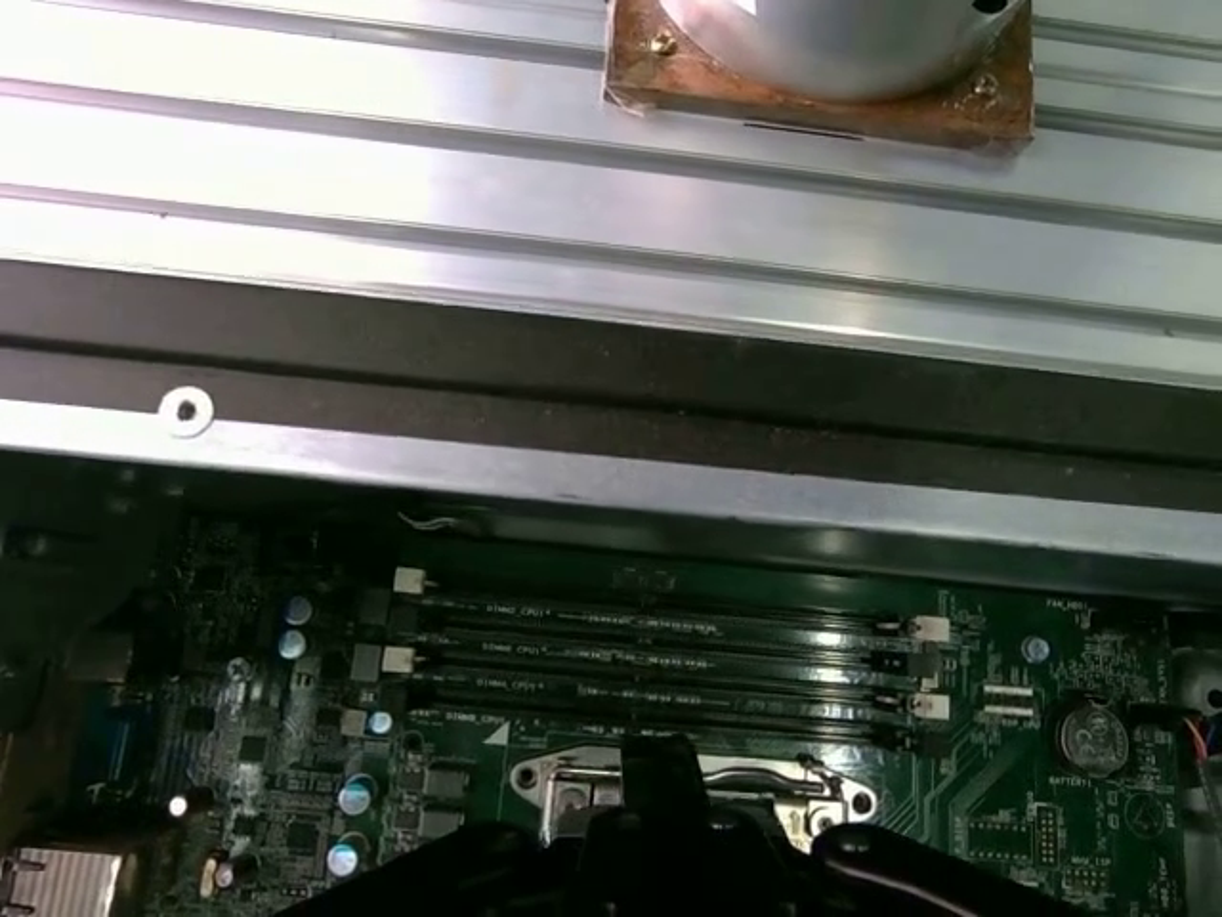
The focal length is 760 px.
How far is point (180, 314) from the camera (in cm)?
7.3
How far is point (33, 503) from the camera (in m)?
0.129
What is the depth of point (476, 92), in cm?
27.4
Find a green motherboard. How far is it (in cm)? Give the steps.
Pixel: (354, 707)
Opposite edges: (102, 718), (1140, 718)
Apparent size = 1140 − 102 = 1038 px
Physical size ≈ 29.2 cm
Distance from the camera = focal length × physical size / apparent size = 760 × 29.2 / 1038 = 21.4 cm
